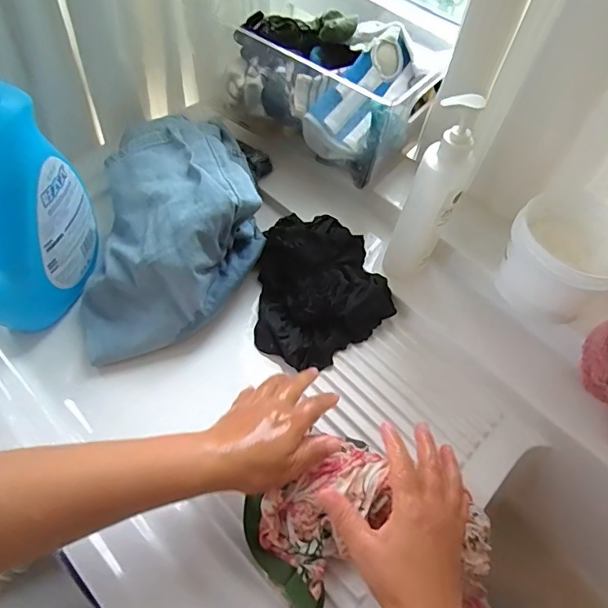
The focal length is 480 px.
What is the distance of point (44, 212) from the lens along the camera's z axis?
466mm

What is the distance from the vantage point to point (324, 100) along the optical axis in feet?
2.094

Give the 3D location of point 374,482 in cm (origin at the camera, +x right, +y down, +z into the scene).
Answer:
(6.6, 16.6, 44.6)

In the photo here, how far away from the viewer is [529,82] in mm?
519

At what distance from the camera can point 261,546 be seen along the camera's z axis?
422 mm

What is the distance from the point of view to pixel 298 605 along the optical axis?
0.403 m

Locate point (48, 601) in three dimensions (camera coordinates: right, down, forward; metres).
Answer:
(-0.637, 0.741, 1.194)

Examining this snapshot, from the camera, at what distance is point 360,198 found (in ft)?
2.454

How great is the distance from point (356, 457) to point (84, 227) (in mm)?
388

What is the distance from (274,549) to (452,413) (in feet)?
0.820

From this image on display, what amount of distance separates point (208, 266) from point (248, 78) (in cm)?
30.3

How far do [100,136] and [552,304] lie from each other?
66.8cm

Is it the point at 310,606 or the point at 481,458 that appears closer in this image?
the point at 310,606

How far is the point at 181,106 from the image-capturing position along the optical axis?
2.587 feet

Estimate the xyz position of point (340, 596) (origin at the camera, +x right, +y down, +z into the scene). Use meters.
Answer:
(0.032, 0.260, 0.425)

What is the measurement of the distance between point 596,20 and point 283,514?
1.749 feet

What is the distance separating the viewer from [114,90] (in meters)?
0.686

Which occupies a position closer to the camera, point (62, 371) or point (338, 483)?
point (338, 483)

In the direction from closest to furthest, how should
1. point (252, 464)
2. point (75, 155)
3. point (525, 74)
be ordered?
point (252, 464) < point (525, 74) < point (75, 155)

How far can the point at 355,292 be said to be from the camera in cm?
57.7

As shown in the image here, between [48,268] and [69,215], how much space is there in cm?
6.0

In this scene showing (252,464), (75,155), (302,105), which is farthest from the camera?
(75,155)
